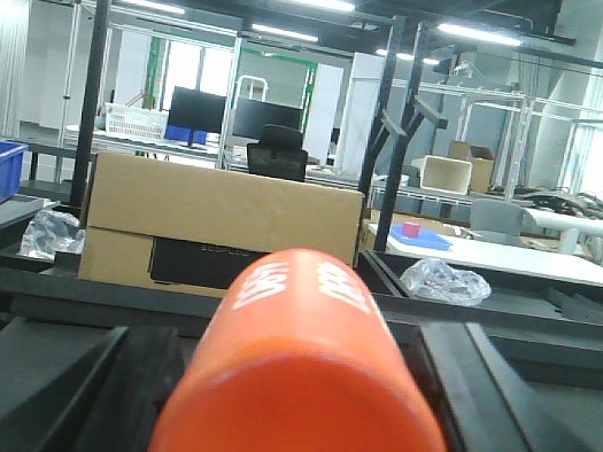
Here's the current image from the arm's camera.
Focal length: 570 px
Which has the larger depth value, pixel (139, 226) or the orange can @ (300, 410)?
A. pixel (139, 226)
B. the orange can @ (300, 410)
A
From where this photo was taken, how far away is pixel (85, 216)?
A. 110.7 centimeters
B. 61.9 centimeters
A
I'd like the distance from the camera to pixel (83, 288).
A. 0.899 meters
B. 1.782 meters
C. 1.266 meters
A
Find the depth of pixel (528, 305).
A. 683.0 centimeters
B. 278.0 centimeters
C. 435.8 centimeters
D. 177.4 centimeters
D
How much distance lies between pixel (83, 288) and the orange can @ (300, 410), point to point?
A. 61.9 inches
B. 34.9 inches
B
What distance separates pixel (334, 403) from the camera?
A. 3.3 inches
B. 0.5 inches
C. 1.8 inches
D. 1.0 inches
A
